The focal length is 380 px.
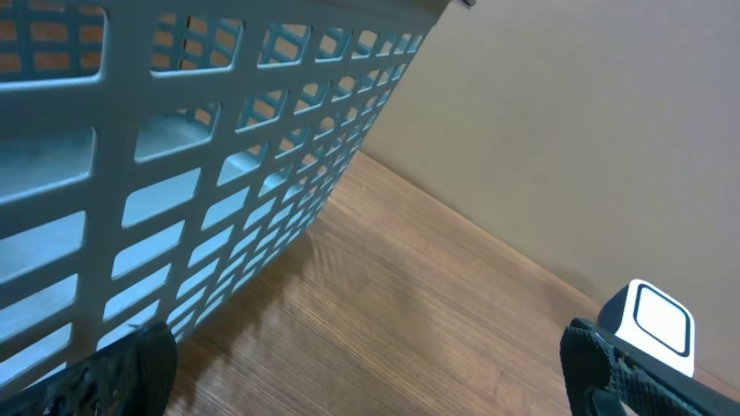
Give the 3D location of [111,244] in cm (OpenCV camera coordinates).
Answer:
(-7.0, 0.9, 9.9)

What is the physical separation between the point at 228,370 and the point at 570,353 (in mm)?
251

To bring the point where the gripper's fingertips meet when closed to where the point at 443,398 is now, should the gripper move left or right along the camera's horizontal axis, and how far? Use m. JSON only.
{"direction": "right", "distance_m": 0.065}

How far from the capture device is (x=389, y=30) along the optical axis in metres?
0.194

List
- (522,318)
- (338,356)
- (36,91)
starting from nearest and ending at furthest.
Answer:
1. (36,91)
2. (338,356)
3. (522,318)

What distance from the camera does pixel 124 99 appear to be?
0.074m

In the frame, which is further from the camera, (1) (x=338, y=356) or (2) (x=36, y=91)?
(1) (x=338, y=356)

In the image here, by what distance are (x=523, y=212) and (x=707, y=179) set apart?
0.235 m

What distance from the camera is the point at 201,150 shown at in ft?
0.359

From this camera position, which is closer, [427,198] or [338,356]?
[338,356]

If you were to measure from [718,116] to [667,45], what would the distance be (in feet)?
0.360

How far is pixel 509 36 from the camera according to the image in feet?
1.722

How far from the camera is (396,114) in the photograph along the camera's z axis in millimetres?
634

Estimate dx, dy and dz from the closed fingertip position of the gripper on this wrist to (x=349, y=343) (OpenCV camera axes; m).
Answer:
(-0.018, 0.087, 0.240)

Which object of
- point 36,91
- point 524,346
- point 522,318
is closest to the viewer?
point 36,91

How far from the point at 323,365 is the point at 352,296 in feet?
0.290

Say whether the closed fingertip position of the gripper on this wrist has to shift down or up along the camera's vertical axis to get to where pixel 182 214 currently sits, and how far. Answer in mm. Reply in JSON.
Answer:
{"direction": "up", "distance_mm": 32}

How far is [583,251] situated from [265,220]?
21.69 inches

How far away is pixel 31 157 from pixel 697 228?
29.98 inches

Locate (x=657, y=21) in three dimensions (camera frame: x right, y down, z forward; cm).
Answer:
(35.1, -23.1, 45.5)

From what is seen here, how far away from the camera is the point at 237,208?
0.166m

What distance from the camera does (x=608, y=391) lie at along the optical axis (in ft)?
0.244

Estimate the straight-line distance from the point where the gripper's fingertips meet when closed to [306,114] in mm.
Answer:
109

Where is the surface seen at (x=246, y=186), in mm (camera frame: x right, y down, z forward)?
(-52, -9, 156)

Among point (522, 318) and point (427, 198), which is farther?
point (427, 198)

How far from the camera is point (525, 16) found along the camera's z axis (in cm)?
50.8

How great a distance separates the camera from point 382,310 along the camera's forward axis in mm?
386
